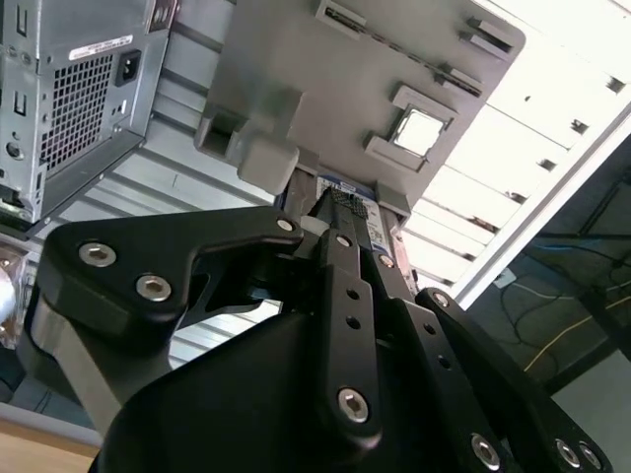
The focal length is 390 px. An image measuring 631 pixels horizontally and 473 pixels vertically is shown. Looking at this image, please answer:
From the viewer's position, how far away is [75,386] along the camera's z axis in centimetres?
7.3

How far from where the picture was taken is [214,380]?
66 mm

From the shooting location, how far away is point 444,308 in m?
0.12

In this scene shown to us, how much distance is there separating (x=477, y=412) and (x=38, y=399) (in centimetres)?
190.9

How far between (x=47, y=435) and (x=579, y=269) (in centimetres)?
164.1

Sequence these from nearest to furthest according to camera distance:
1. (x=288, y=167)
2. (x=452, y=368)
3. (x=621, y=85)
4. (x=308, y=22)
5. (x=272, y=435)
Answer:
(x=272, y=435) < (x=452, y=368) < (x=288, y=167) < (x=308, y=22) < (x=621, y=85)

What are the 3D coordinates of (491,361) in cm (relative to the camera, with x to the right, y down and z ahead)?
(4.7, 3.4, 10.3)

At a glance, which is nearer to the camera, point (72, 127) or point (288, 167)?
point (288, 167)

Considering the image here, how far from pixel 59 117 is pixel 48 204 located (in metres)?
0.05

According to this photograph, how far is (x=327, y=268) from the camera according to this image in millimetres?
103

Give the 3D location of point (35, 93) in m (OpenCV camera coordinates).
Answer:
(-0.129, -0.065, 0.180)

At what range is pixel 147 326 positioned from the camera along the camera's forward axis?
6.9cm

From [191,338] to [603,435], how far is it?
1.75 m

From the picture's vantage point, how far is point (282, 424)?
0.213 ft

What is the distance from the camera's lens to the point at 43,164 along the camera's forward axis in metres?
0.21

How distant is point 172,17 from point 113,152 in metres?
0.12

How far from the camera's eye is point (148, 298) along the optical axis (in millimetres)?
71

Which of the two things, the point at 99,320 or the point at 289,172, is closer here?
the point at 99,320

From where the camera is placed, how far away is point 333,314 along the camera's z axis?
85 mm

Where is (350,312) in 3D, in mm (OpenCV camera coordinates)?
(8, 18, 89)

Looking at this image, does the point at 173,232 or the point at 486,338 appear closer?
the point at 173,232

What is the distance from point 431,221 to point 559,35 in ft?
0.62

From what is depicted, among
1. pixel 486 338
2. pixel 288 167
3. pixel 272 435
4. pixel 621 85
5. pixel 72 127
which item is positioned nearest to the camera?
pixel 272 435
